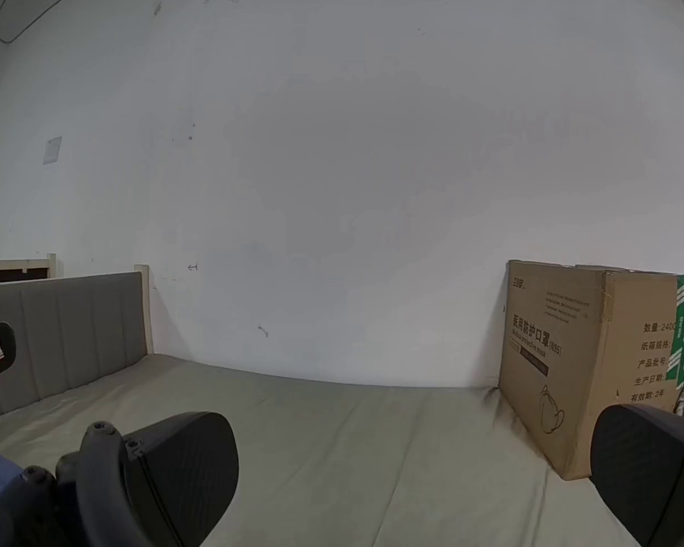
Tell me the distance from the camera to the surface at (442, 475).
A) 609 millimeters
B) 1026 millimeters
A) 609 millimeters
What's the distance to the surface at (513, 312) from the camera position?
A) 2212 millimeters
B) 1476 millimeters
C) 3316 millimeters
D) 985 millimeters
D) 985 millimeters
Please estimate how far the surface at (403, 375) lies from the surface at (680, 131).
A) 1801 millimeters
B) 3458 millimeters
A) 1801 millimeters
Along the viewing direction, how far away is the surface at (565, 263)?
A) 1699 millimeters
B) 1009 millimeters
B) 1009 millimeters
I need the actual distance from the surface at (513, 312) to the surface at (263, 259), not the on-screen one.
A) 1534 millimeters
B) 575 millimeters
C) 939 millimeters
C) 939 millimeters
